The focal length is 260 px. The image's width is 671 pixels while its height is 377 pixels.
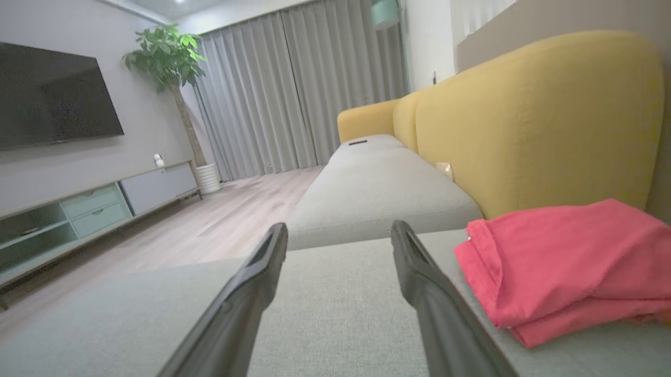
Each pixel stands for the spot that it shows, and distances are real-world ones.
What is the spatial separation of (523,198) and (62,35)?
11.293 feet

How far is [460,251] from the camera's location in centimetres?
31.5

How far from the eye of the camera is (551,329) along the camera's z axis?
0.683ft

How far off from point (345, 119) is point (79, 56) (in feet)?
8.117

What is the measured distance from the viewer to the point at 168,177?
2.627 meters

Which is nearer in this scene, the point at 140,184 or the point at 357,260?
the point at 357,260

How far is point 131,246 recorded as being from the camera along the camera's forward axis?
6.363 feet

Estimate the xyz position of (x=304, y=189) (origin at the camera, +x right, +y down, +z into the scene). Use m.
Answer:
(-0.316, -0.203, 2.617)

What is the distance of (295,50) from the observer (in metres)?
3.481

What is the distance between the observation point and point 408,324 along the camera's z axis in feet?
0.856

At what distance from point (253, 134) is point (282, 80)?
0.888 metres

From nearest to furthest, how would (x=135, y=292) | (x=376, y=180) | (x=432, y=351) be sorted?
(x=432, y=351) < (x=135, y=292) < (x=376, y=180)

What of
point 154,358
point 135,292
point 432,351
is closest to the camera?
point 432,351

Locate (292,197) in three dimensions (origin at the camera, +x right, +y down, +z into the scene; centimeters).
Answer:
(-41.0, -11.4, 241.9)

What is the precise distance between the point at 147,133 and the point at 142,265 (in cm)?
198.8

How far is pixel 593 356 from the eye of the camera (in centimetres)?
19.6

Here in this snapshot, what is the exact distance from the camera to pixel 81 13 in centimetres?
220.4

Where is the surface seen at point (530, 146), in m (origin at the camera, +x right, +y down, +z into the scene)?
(0.392, -0.127, 0.513)

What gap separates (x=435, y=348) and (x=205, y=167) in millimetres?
3726

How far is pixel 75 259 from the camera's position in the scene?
1871mm

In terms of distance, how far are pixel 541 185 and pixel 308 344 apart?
0.564m

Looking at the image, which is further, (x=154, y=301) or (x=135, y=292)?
(x=135, y=292)
